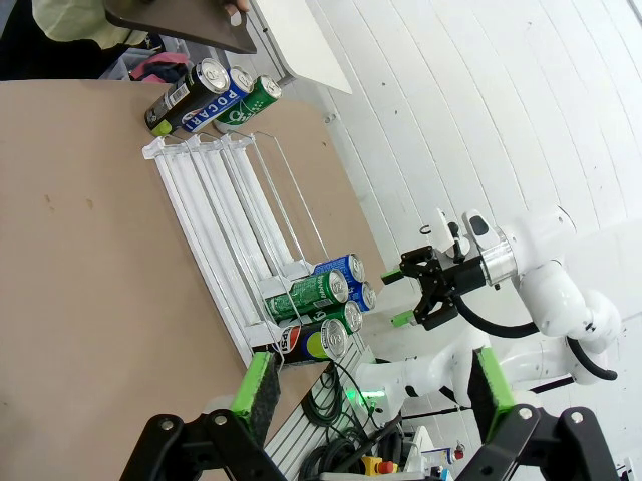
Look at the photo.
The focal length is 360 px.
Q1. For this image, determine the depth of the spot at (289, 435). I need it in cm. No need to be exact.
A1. That's 73 centimeters.

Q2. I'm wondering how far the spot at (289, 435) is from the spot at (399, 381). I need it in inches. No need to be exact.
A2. That's roughly 14 inches.

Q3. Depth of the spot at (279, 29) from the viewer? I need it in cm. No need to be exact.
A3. 108 centimeters.

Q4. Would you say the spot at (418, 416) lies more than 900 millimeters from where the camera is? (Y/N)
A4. Y

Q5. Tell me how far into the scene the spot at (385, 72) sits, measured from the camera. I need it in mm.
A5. The camera is 1790 millimeters from the spot at (385, 72).

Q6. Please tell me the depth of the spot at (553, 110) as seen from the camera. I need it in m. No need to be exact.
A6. That's 1.49 meters.

